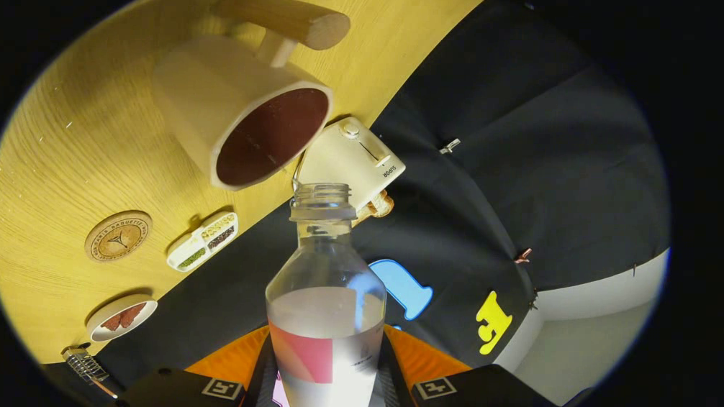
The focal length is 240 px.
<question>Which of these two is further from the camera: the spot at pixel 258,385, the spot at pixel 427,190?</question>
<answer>The spot at pixel 427,190</answer>
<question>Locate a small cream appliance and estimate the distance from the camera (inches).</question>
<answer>351,157, 16 inches</answer>
